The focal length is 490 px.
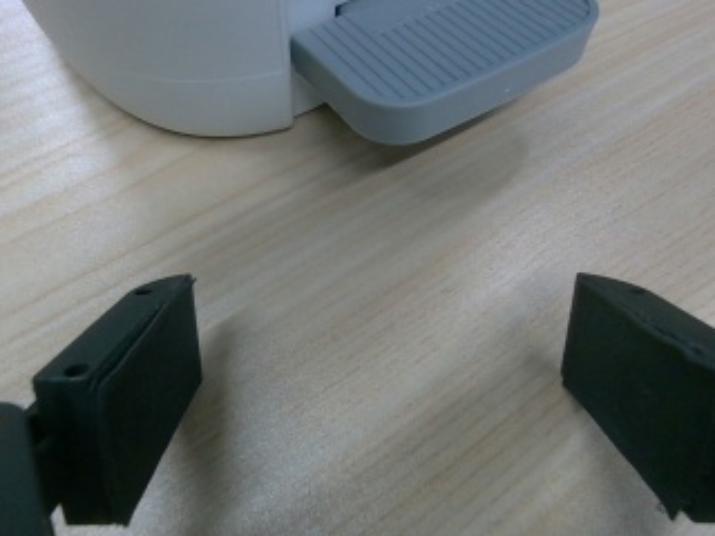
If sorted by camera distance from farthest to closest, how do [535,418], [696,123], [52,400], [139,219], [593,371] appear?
1. [696,123]
2. [139,219]
3. [535,418]
4. [593,371]
5. [52,400]

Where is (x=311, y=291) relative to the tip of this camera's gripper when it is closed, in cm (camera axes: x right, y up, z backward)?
(-1.7, 0.2, -0.2)

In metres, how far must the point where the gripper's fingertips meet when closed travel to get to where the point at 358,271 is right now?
0.01

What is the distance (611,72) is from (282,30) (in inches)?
4.37

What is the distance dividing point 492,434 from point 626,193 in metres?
0.08

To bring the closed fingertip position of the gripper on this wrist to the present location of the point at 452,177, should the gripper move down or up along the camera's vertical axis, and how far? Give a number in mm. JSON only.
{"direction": "up", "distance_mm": 33}

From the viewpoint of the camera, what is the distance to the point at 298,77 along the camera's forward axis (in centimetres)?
12.6

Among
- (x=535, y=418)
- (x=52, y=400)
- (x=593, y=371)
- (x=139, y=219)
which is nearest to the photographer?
(x=52, y=400)

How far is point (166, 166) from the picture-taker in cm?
13.3

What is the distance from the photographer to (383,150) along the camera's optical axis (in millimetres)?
139

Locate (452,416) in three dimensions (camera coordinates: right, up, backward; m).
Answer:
(0.020, -0.031, -0.103)

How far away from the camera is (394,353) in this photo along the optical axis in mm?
109

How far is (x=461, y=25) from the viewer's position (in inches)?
4.52

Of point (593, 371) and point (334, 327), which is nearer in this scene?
point (593, 371)

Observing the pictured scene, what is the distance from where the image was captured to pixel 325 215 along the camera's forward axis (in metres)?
0.13

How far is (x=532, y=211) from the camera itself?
5.13 inches

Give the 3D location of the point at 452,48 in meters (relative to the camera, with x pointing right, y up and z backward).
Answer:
(0.022, 0.050, -0.111)

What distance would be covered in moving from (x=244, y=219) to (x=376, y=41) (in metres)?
0.05

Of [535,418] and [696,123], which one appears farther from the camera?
[696,123]

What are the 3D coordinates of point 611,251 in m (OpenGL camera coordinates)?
(0.065, 0.004, -0.125)

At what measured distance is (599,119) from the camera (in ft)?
0.49

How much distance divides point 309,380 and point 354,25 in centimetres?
8.3

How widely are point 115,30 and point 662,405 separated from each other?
12.7cm

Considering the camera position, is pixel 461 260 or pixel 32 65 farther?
pixel 32 65

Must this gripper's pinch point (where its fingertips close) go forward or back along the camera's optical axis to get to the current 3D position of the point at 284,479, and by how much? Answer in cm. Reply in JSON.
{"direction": "back", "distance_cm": 1.8}

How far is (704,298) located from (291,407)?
0.10 metres

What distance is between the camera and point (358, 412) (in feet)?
0.34
